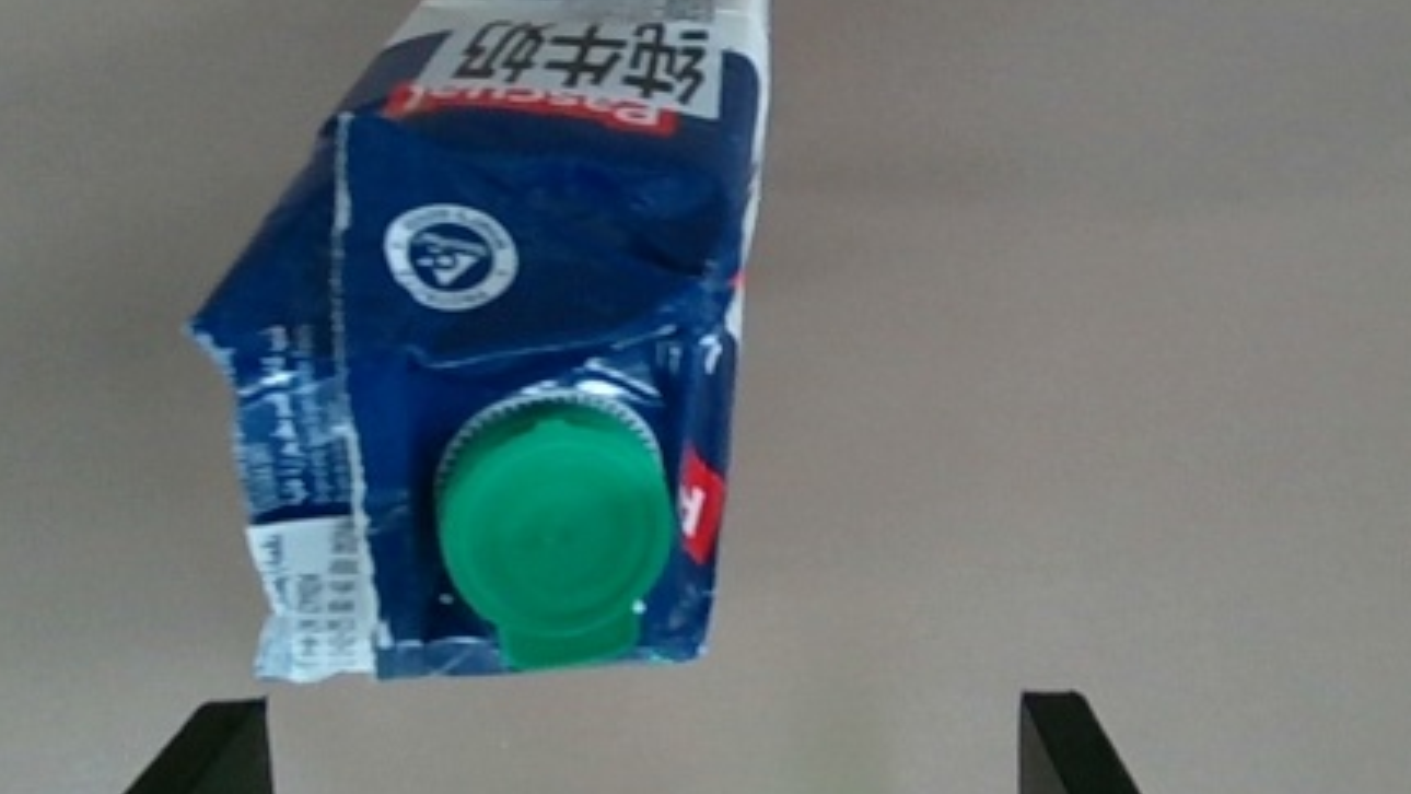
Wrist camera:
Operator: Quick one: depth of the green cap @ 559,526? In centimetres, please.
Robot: About 16.7 cm.
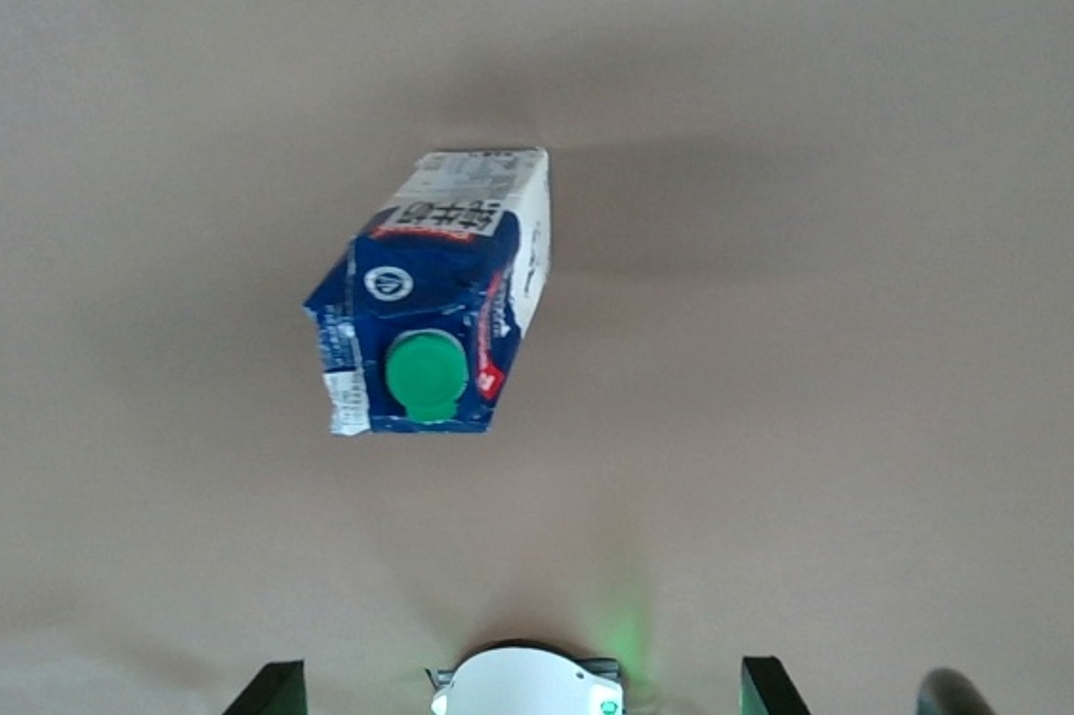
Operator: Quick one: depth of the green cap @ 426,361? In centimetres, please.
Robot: About 29.1 cm.
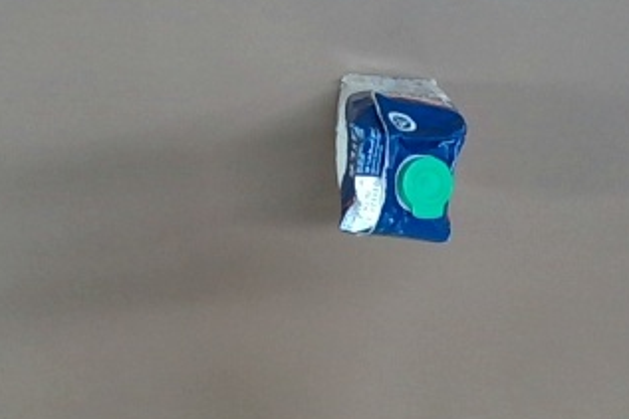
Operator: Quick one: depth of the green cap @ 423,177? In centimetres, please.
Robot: About 43.1 cm.
